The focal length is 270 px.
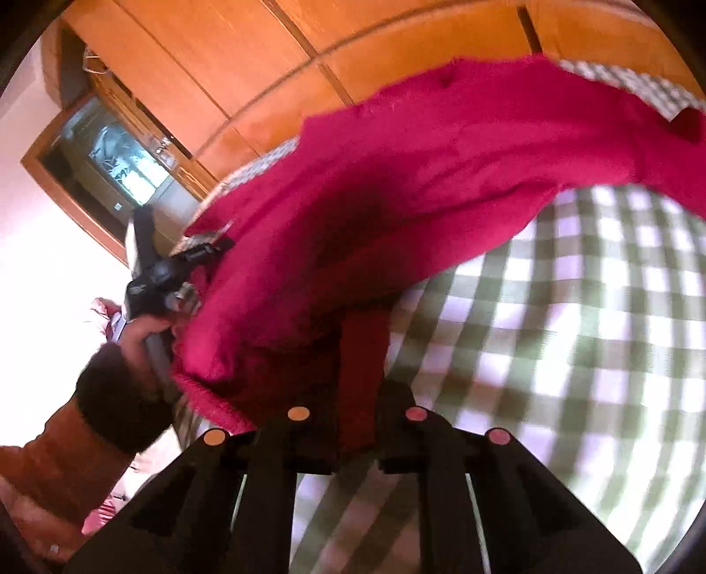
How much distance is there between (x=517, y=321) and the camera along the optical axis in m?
0.120

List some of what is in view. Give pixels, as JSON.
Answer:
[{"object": "garment", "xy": [419, 176]}]

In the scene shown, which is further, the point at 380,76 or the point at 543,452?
the point at 380,76

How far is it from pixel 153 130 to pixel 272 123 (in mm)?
1329

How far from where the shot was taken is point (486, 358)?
4.74 inches

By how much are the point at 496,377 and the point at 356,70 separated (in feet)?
1.765

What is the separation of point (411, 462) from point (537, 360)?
0.267 ft

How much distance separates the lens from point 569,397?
0.085 metres

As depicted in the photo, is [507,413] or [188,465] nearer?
[188,465]

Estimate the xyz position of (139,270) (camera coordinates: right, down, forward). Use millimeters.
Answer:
(-251, -29, 243)

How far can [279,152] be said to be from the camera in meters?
0.523

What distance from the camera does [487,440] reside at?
6.7cm

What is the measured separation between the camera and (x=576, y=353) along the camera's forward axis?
3.60 inches

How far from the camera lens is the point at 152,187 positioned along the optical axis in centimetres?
206.1

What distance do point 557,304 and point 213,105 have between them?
0.883 meters

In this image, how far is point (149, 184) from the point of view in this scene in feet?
6.667

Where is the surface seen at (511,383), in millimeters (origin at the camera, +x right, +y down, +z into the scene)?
(75, 42, 107)

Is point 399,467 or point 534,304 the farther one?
point 534,304
